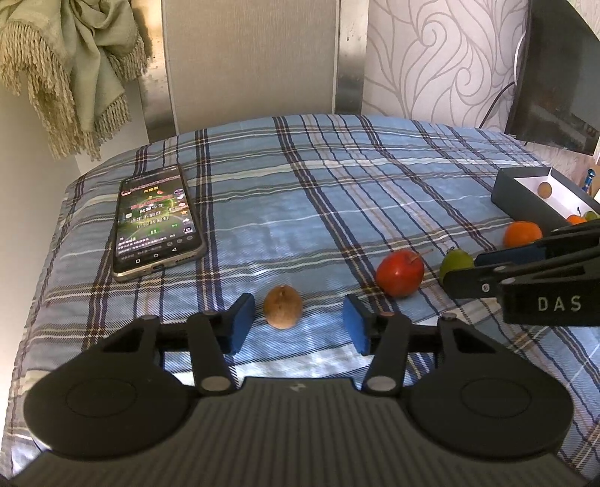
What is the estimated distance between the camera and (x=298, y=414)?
0.168 ft

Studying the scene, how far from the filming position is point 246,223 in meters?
0.23

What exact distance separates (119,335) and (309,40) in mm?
483

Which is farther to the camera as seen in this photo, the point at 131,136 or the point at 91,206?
the point at 131,136

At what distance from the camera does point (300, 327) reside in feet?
0.52

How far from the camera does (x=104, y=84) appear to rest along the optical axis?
274 mm

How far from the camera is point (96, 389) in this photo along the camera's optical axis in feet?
0.15

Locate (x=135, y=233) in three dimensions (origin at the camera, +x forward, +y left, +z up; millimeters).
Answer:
(208, 138, 1)

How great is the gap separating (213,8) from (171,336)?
0.46 metres

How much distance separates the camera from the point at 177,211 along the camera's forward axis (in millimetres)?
232

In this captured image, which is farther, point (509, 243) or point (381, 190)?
point (381, 190)

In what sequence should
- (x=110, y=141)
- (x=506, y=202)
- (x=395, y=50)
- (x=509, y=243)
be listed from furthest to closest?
(x=395, y=50), (x=110, y=141), (x=506, y=202), (x=509, y=243)

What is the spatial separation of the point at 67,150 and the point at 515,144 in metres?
0.84

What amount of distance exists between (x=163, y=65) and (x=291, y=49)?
0.700ft

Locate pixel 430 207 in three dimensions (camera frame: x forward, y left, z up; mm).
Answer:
(256, -130, 28)

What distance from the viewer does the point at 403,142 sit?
37.8 cm

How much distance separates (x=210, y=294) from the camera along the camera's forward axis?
0.572ft

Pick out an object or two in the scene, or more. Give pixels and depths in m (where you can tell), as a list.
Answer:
- pale panel (251, 60): 0.391 m
- green fringed shawl (71, 64)
- thin cable (498, 97)
- phone (158, 221): 0.220 m
- blue plaid cloth (337, 195): 0.266 m
- dark screen (559, 82)
